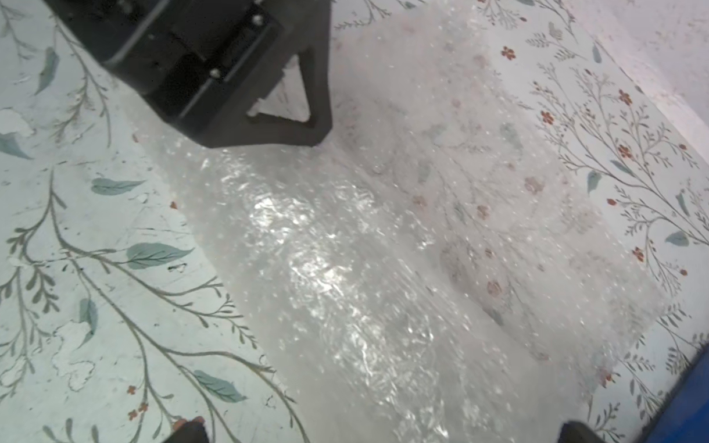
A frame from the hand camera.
camera range to the spot at pixel (705,423): 8.9 in
range delta the spot at pixel (362,16) minus the spot at pixel (105,254): 5.0 in
the spot at pixel (112,366) z-depth: 7.9 in
est. distance the spot at pixel (129,175) to the spot at pixel (112,366): 3.9 in
depth gap the spot at pixel (611,206) vs the spot at pixel (161,85): 8.2 in
Euclidean distance the spot at pixel (362,16) to the spot at pixel (161,85): 10.4 in
viewer distance to the spot at pixel (129,175): 9.4 in
